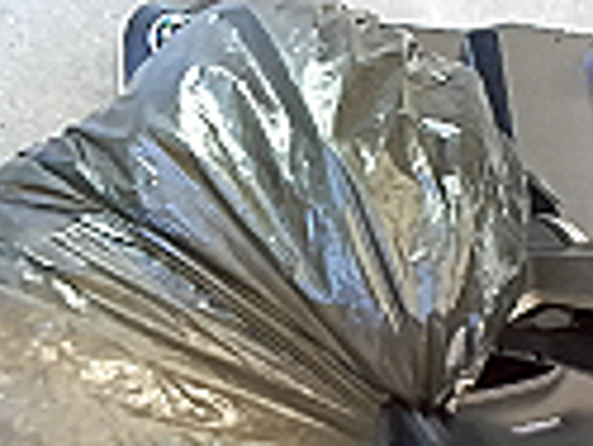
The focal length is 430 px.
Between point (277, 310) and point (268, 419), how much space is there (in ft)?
0.101

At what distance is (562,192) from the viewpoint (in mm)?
501

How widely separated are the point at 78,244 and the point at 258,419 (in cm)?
7.7

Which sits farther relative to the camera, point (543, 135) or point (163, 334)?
point (543, 135)

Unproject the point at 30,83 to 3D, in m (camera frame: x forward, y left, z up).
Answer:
(0.650, 0.378, 0.201)

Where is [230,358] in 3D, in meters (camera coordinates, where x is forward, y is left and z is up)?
(0.125, 0.019, -0.039)

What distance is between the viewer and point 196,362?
125 millimetres

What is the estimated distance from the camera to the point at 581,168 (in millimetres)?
509

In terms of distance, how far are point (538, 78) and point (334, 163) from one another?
1.623 ft

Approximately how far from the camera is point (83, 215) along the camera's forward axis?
0.146 m

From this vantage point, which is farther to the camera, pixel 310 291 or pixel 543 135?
pixel 543 135

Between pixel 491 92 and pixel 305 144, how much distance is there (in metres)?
0.468

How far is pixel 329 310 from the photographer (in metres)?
0.124

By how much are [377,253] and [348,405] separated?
4.5 centimetres

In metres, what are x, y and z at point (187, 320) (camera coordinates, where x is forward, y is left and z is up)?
(0.128, 0.031, -0.028)

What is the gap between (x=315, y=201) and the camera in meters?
0.131

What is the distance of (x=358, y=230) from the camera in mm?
128

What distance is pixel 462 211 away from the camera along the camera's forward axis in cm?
14.2

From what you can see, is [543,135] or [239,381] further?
[543,135]

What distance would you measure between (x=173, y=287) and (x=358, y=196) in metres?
0.061

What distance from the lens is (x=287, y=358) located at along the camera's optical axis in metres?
0.125
